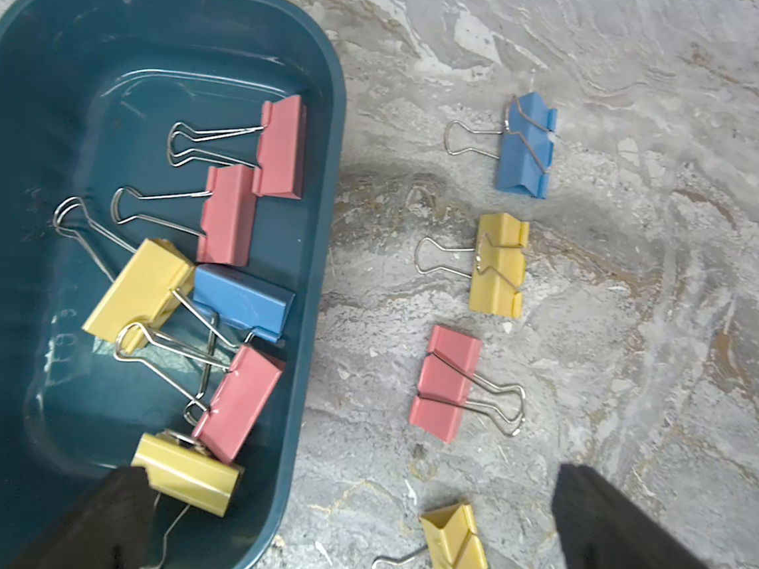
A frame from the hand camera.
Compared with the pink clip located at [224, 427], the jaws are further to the right in the image.
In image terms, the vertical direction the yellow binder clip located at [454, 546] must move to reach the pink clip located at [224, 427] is up.
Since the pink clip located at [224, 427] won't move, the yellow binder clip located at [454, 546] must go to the left in the image to meet it.
